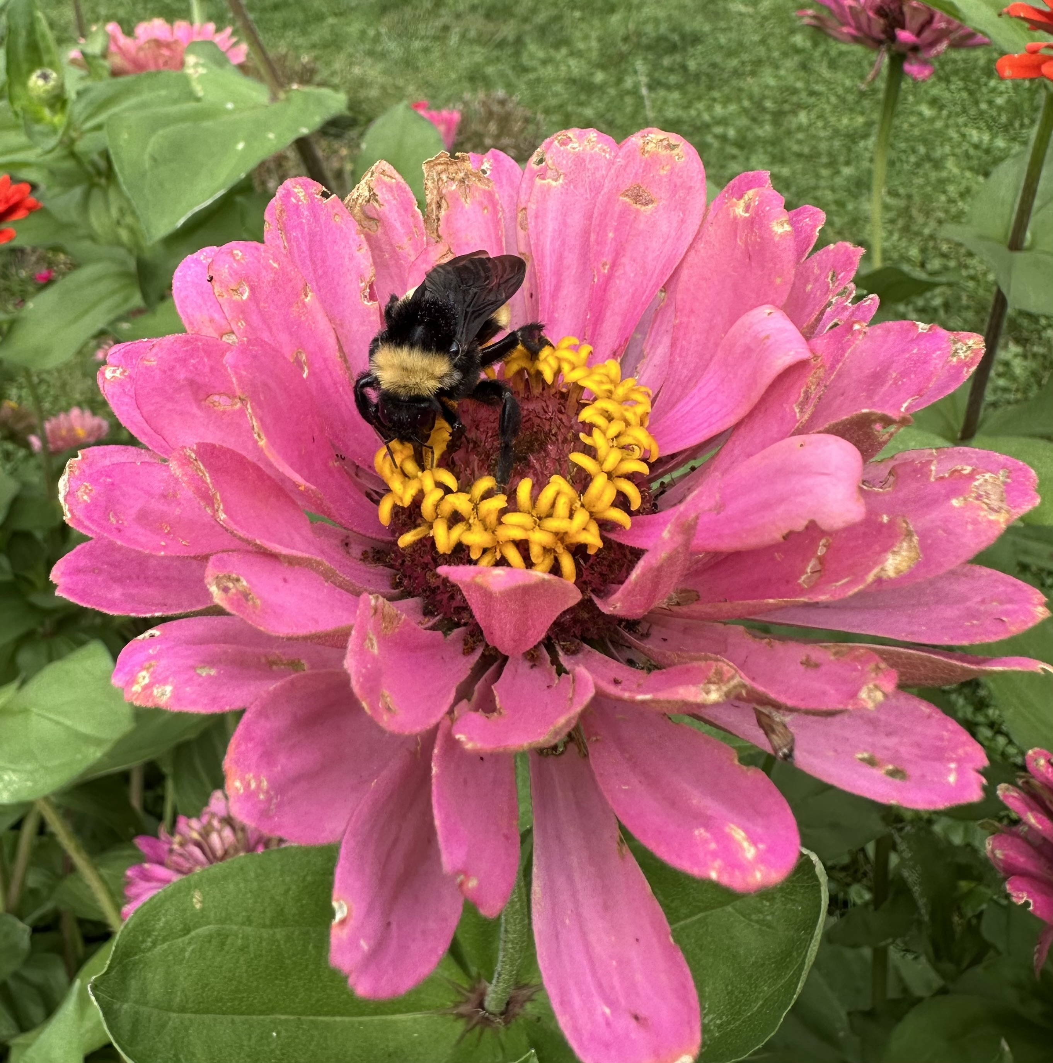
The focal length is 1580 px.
Does the flower center disc near (543, 485) fall at a range of less than 25 centimetres from the camera?
Yes

Depth to point (604, 337), please.
Approximately 14.3 centimetres.

please estimate depth for the bumble bee near (446, 353)
Estimated at 13.5 centimetres.

Work out how far point (939, 614) is from the camera's viewpoint.
Roughly 12.2 centimetres from the viewpoint.

What is the distance between the camera and point (734, 565)?
It's 12.2 centimetres away.

Let me know the depth of point (294, 400).
Point (294, 400) sits about 12.7 centimetres away.

I need the actual distance from point (604, 337) to the bumble bee near (446, 353), not the on-screen one.
They're about 1.6 centimetres apart.

